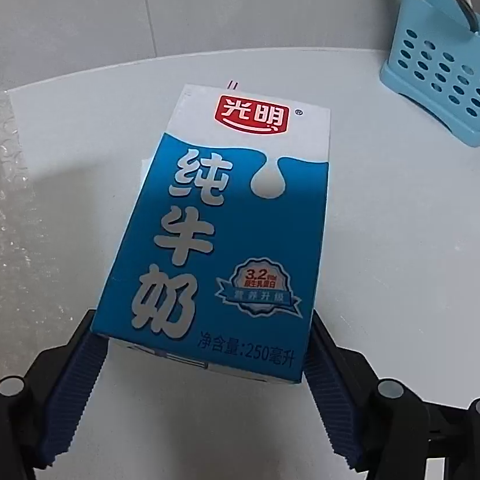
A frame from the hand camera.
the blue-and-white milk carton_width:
6 cm
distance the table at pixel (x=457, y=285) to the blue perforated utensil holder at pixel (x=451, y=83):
22 cm
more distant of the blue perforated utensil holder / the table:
the blue perforated utensil holder
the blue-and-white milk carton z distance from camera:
11 cm
